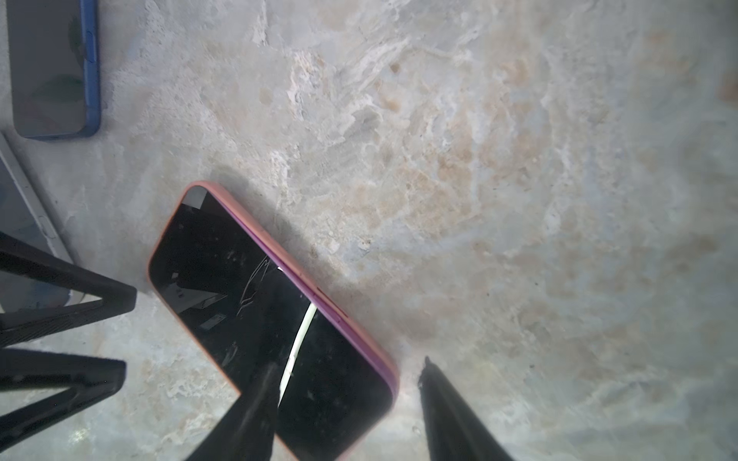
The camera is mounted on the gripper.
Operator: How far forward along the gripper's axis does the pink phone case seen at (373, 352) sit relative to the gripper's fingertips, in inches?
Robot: Approx. 0.9in
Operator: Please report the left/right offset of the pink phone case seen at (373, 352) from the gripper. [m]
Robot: 0.012m right
